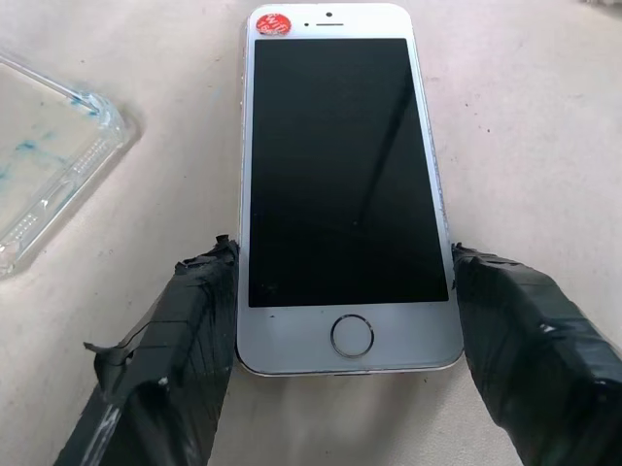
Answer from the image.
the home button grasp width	1 centimeter
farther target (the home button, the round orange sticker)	The round orange sticker
